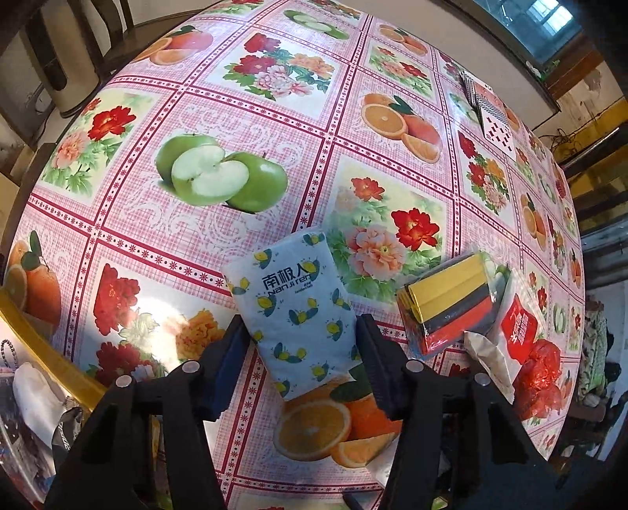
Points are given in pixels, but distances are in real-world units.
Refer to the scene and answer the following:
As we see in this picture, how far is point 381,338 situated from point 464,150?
0.235 meters

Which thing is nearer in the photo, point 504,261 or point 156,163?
point 156,163

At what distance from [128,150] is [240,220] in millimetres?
97

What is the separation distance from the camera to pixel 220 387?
0.073 meters

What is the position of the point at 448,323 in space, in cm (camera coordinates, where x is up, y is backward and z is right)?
(-4.2, -13.0, 9.4)

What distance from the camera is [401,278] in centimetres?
15.1

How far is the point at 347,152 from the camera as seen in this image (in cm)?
16.4

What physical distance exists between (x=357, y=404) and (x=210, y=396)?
0.333ft

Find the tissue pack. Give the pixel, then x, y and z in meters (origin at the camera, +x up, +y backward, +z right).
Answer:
[292, 309], at (-0.023, -0.106, -0.004)

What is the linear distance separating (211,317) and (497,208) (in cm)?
28.5

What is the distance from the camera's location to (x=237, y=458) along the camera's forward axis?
0.106 metres

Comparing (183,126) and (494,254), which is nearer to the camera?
(183,126)

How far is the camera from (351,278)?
14.4 centimetres

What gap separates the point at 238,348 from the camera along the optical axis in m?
0.097

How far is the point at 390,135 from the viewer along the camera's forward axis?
17.8 centimetres

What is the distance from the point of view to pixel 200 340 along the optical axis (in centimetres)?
11.9

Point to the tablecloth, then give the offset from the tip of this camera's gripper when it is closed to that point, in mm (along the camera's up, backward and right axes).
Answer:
(204, 102), offset (148, -11, -71)

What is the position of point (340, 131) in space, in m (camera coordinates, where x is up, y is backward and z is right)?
(0.097, -0.167, 0.030)

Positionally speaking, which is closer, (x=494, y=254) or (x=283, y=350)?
(x=283, y=350)
